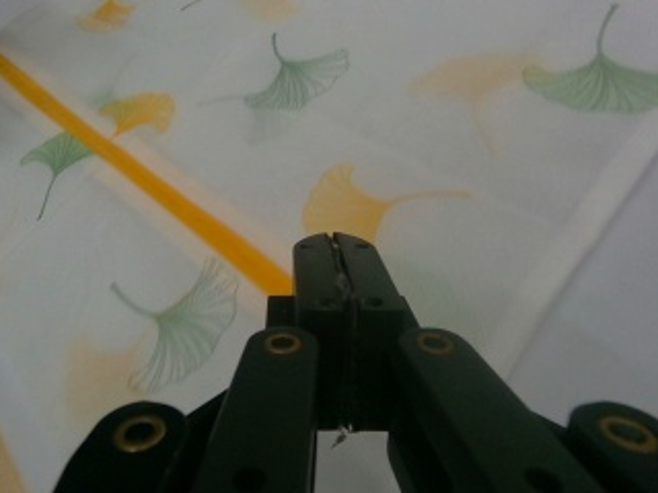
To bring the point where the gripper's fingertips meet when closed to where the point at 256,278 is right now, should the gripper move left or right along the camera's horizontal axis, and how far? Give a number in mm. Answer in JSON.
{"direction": "left", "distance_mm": 28}

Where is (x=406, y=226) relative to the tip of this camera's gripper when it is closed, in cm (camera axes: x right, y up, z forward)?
(2.8, 1.4, 5.4)

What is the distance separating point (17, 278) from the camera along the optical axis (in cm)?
19.5

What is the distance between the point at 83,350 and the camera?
170 millimetres

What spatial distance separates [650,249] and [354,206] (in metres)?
0.096

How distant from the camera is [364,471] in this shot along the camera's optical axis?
0.430ft

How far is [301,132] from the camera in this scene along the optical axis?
0.203m

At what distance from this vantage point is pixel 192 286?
173 millimetres

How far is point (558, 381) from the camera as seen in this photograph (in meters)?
0.134

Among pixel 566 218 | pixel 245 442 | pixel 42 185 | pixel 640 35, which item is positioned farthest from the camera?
pixel 42 185

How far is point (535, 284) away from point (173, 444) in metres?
0.127

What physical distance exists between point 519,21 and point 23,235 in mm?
256

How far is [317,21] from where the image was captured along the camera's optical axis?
24.3 cm

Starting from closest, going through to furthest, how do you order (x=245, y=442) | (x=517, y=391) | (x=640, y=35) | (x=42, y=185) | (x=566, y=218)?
(x=245, y=442)
(x=517, y=391)
(x=566, y=218)
(x=640, y=35)
(x=42, y=185)

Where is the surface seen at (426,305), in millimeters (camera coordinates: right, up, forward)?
(32, -19, 150)

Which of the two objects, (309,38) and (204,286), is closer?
(204,286)

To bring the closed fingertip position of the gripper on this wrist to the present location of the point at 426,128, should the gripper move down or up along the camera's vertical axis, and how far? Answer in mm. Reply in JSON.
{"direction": "up", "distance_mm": 56}

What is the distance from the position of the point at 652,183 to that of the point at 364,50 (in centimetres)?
13.5

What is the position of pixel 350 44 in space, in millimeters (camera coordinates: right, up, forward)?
(11, 103, 227)

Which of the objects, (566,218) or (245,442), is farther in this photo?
(566,218)

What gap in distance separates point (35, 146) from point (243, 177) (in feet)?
0.454

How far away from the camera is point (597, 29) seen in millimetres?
197

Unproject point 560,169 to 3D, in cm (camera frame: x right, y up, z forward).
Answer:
(8.3, 2.8, 16.7)

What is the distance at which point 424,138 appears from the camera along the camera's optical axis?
0.186 m

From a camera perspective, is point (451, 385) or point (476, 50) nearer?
point (451, 385)

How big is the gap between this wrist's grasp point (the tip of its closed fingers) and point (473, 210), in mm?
76

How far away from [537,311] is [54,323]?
18.4 cm
